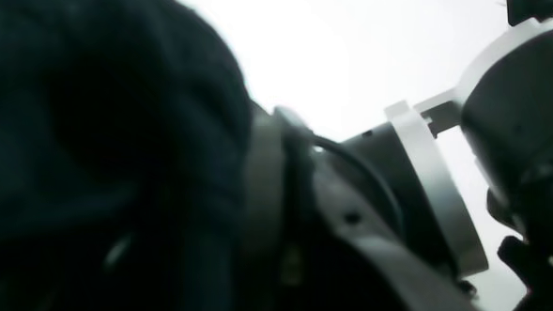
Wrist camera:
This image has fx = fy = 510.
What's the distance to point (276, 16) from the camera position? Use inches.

Point (276, 16) has a depth from the camera of 12.2 in.

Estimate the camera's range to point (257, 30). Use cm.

Point (257, 30) has a depth from the camera of 30.2 cm.

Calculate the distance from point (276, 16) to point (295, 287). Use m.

The estimated distance from point (295, 287) to point (276, 16) is 0.241 m.

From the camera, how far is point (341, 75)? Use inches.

The estimated depth of point (341, 75) from the camera is 12.3 in.

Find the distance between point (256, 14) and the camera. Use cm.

The z-distance from the camera to point (256, 14) is 30.6 cm.

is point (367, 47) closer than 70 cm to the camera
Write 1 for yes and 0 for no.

1

